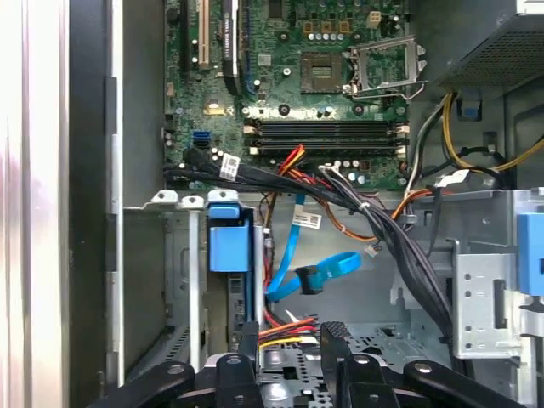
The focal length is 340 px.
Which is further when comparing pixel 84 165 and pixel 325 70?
pixel 325 70

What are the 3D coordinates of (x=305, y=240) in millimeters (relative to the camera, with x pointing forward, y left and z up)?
(357, -38, -35)

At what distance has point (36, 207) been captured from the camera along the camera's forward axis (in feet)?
1.169

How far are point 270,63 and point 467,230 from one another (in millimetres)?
239

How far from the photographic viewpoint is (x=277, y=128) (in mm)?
332

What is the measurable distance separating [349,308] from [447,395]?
0.868ft

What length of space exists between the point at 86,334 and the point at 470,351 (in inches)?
8.54

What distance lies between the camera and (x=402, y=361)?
28.3 cm

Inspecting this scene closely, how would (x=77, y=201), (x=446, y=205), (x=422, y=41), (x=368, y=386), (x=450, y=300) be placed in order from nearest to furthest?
1. (x=368, y=386)
2. (x=77, y=201)
3. (x=450, y=300)
4. (x=446, y=205)
5. (x=422, y=41)

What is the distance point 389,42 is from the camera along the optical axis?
32.6cm

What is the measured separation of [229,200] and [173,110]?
0.612 feet

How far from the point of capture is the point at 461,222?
248mm

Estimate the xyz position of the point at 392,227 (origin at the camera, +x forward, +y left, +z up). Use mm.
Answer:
(267, -97, -16)

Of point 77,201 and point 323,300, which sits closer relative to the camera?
point 77,201

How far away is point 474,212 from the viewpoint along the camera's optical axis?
0.233 metres

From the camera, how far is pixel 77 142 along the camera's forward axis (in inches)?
7.13

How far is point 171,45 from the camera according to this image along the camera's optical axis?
34.3 centimetres
